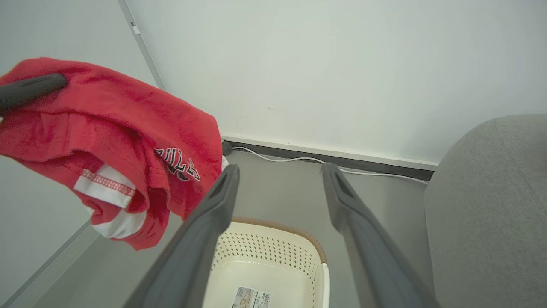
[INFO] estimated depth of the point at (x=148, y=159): 6.6 inches.
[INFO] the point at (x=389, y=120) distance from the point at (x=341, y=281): 14.8 inches.
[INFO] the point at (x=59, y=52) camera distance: 16.1 inches.
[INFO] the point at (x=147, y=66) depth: 22.6 inches.
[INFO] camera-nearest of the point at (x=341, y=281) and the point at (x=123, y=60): The point at (x=341, y=281).
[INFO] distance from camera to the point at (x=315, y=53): 19.3 inches.
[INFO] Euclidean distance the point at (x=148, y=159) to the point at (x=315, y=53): 17.5 inches.
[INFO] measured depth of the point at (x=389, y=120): 20.0 inches.
